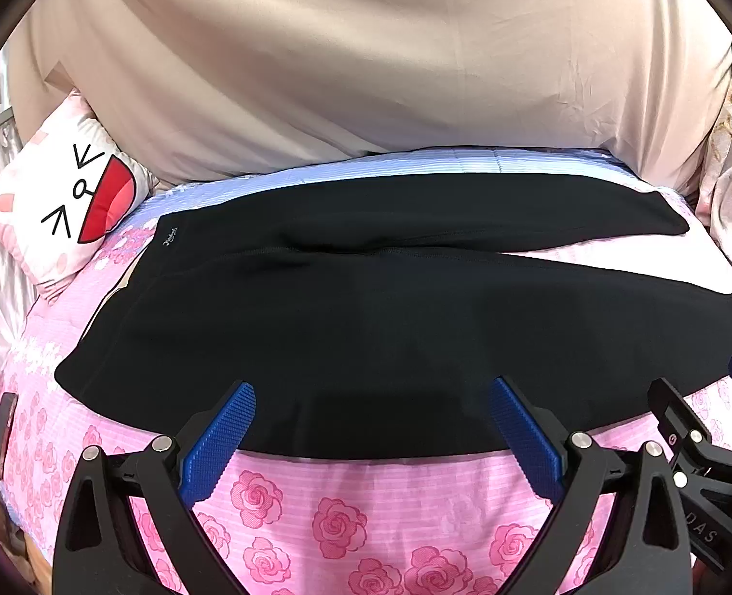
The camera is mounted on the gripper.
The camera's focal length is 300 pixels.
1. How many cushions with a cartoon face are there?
Just one.
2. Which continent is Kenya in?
Africa.
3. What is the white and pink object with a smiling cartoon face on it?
A cushion.
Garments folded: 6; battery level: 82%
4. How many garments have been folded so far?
So far, 6 garments have been folded.
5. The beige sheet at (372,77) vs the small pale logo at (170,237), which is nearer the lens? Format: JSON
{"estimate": "beige sheet"}
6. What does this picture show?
A pair of black pants is laid out on a bed with a floral cover, with a cushion to the left and dark gripper jaws in the foreground.
